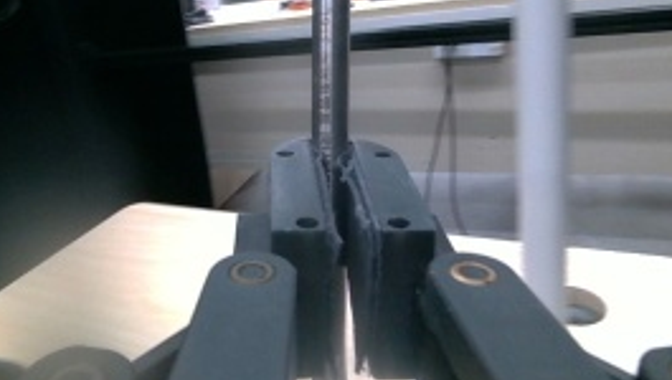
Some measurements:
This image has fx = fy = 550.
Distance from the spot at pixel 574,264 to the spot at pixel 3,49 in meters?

1.42 meters

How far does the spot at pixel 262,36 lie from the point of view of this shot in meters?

1.27 meters

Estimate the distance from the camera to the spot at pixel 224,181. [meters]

2.12 meters

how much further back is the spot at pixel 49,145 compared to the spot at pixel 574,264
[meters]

0.98 meters

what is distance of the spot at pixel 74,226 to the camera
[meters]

1.56 meters

